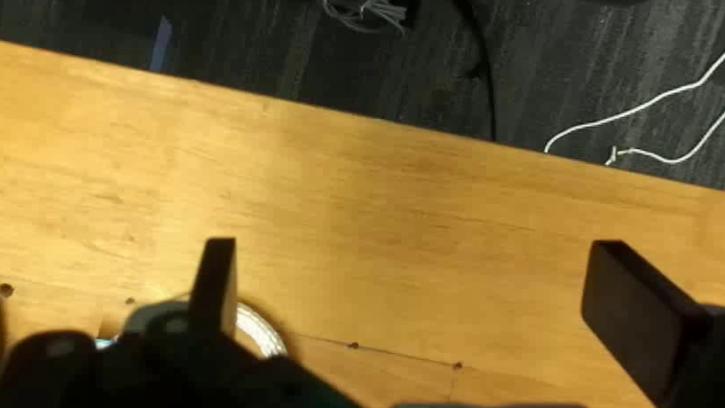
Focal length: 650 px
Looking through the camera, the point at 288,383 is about 93 mm away.
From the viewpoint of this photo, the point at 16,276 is 386 mm away.
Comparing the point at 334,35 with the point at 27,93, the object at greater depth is the point at 334,35.
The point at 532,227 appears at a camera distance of 418 mm.
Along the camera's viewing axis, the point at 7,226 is 380 mm out.
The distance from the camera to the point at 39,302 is 391 mm.
